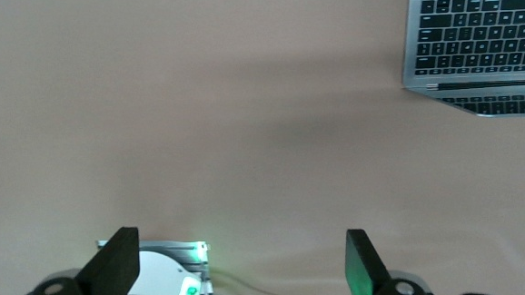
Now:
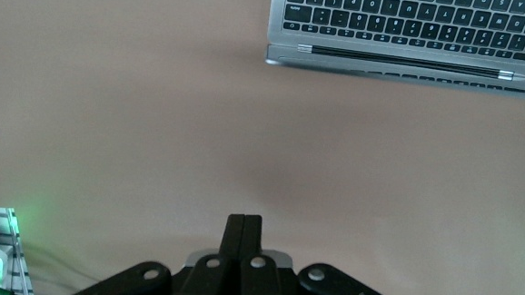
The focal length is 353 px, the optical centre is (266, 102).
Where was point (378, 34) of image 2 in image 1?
[488, 67]
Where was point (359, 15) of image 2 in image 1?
[472, 56]
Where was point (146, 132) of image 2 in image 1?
[310, 168]
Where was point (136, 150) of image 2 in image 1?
[302, 182]
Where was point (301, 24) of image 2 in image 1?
[428, 70]
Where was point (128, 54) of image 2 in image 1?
[297, 111]
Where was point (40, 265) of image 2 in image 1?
[222, 285]
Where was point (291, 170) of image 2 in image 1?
[425, 180]
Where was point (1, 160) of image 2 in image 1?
[196, 205]
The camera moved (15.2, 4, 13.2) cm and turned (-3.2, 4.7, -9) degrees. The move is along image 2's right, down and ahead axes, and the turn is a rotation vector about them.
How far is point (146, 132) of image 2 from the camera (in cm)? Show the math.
In image 1: (310, 168)
Lens distortion: small
Without the rotation = (310, 168) rotated by (3.2, -4.7, 9) degrees = (272, 151)
Parallax in x = 272 - 146 = 126 px
Pixels from centre = 272 - 266 = 6 px
Depth = (focal length * move right - pixels from centre * move ahead) / parallax = (353 * 15.2 - 6 * 13.2) / 126 = (5365.6 - 79.2) / 126 = 5286.4 / 126 = 42.0 cm
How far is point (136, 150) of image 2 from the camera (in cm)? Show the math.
In image 1: (302, 182)
Lens distortion: small
Without the rotation = (302, 182) rotated by (3.2, -4.7, 9) degrees = (262, 164)
Parallax in x = 262 - 136 = 126 px
Pixels from centre = 262 - 266 = -4 px
Depth = (focal length * move right - pixels from centre * move ahead) / parallax = (353 * 15.2 - (-4) * 13.2) / 126 = (5365.6 - (-52.8)) / 126 = 5418.4 / 126 = 43.0 cm
